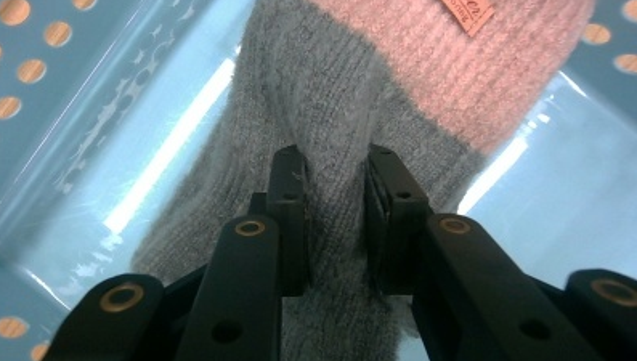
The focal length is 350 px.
1. Need depth of the knitted sock at column 323, row 111 from the camera.
0.096 metres.
2. What distance separates the surface at column 52, row 209 from the camera?
It's roughly 0.136 metres from the lens.
3. Distance between the surface at column 403, row 71 and the knitted sock at column 323, row 111 please
They're about 0.029 metres apart.
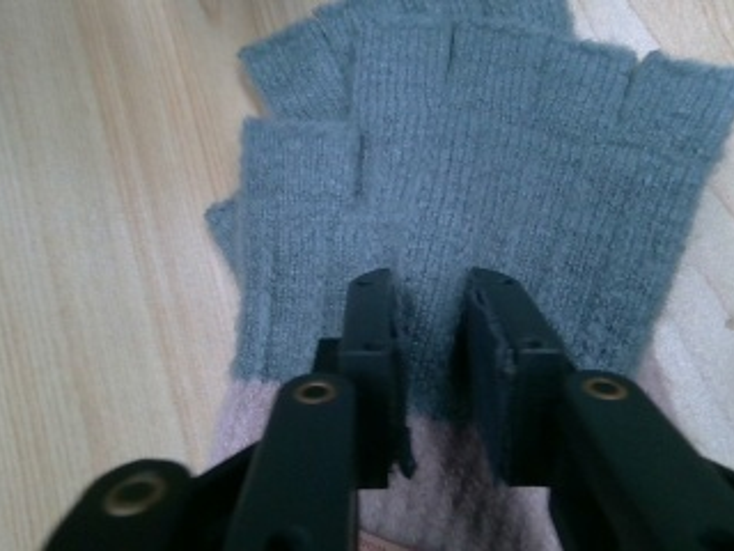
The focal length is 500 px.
4. Need depth of the pink cuff at column 248, row 423 from the camera.
0.134 metres.
5. What distance separates the surface at column 434, row 207 from the camera?
It's roughly 0.105 metres from the lens.
6. Distance between the surface at column 462, row 242 and the pink cuff at column 248, row 423 please
They're about 0.075 metres apart.
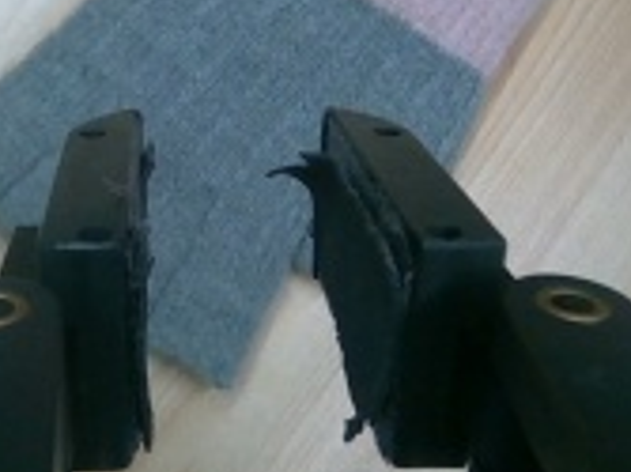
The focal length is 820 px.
7. Need depth of the surface at column 508, row 141 from the camera.
0.230 metres.
8. What distance separates the surface at column 489, row 171 from the camera?
It's roughly 0.227 metres from the lens.
9. Distance between the surface at column 508, row 141 and the surface at column 198, row 145 please
They're about 0.085 metres apart.
